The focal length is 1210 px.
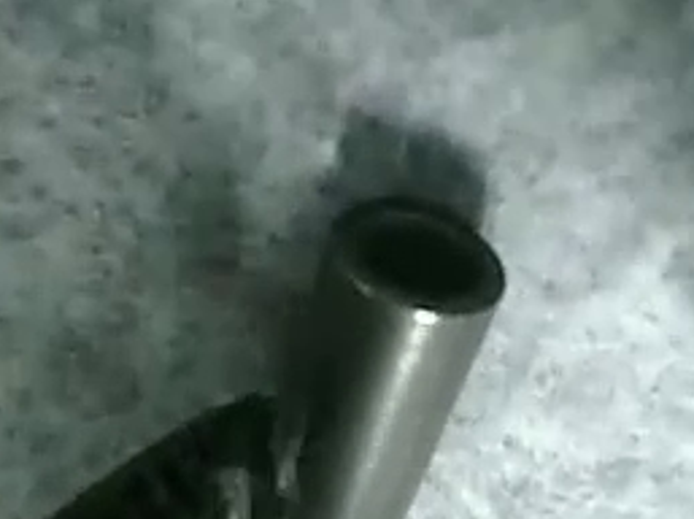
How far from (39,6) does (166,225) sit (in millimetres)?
26

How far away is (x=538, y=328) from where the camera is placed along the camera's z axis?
0.129 metres

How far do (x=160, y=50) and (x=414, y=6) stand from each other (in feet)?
0.081

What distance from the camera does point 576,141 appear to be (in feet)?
0.384

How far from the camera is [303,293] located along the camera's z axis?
5.15 inches

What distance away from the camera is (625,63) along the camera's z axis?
112 mm

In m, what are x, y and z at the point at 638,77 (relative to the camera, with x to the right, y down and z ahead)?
(0.027, -0.017, 0.113)

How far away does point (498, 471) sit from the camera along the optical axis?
0.461 ft

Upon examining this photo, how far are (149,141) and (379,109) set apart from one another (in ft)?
0.077

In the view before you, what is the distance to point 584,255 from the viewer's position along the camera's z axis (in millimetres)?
124

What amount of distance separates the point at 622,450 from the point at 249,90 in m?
0.058

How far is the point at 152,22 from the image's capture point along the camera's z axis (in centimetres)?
11.5

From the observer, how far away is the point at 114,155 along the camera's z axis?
4.86 inches

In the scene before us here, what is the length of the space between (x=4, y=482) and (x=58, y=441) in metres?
0.010

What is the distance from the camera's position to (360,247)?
0.373 feet

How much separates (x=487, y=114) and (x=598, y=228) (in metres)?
0.017

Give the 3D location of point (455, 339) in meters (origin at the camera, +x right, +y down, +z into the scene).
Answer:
(0.010, 0.007, 0.112)

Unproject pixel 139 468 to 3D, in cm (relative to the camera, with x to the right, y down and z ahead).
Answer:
(-1.8, 1.9, 11.0)
